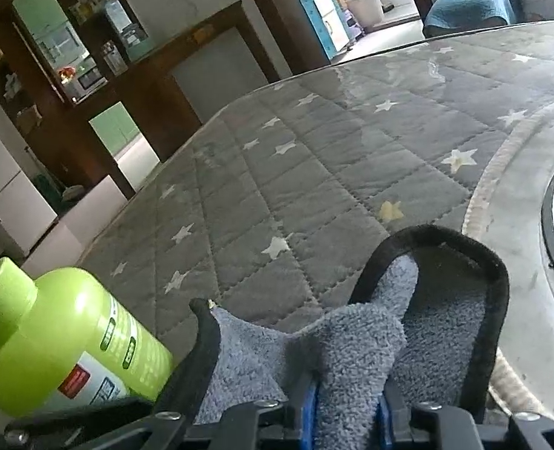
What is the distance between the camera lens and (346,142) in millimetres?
379

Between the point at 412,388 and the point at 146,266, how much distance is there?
0.287 meters

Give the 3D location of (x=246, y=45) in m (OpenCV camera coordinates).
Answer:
(-0.198, -1.017, 2.432)

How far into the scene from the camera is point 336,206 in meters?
0.304

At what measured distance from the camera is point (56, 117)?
3664 mm

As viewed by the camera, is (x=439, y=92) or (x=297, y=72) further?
(x=297, y=72)

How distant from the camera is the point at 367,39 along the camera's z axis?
3504mm

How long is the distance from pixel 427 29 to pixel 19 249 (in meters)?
3.586

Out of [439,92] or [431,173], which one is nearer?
[431,173]

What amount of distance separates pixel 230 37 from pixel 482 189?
2456 millimetres

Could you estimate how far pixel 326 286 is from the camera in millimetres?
245

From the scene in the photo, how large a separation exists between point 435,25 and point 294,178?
99.8cm

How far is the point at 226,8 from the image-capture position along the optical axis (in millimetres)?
2255

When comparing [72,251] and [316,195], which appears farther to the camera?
[72,251]

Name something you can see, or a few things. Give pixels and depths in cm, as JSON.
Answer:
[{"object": "grey cloth", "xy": [350, 360], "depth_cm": 12.4}]

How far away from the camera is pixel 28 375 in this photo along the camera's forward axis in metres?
0.144

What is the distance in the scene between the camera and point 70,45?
11.608ft

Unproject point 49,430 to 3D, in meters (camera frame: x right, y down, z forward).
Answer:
(-0.078, 0.064, 0.126)
